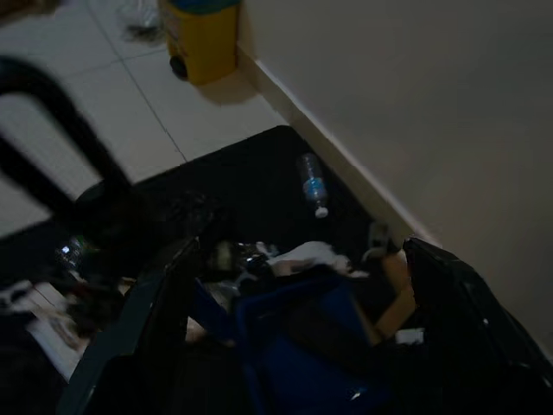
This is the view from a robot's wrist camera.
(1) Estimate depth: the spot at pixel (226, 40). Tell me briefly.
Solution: 110.0 centimeters from the camera.
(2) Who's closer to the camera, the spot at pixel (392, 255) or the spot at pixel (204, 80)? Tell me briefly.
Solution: Should be the spot at pixel (392, 255).
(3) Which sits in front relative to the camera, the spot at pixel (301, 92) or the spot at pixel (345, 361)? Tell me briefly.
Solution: The spot at pixel (345, 361) is closer to the camera.
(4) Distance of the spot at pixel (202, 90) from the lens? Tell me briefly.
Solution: 115.6 centimeters, roughly.
